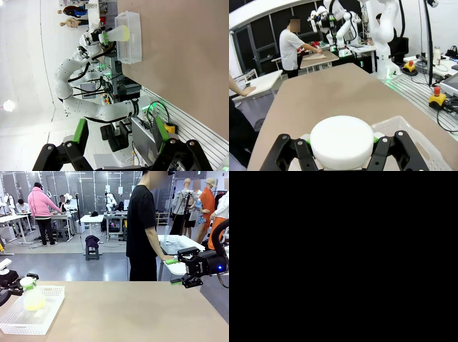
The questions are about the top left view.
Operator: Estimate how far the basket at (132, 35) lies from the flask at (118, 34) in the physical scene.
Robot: The distance is about 0.3 ft.
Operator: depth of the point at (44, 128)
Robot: It's 9.6 ft away.
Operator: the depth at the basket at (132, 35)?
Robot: The depth is 2.1 ft.
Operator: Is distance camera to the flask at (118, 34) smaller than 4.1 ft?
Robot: Yes.
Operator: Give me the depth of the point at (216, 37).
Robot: Maybe 0.8 ft.
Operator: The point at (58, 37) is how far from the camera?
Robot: I'd say 10.5 ft.
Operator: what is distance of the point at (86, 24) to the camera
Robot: Somewhere near 10.5 ft.
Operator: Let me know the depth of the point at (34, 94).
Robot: It's roughly 11.1 ft from the lens.
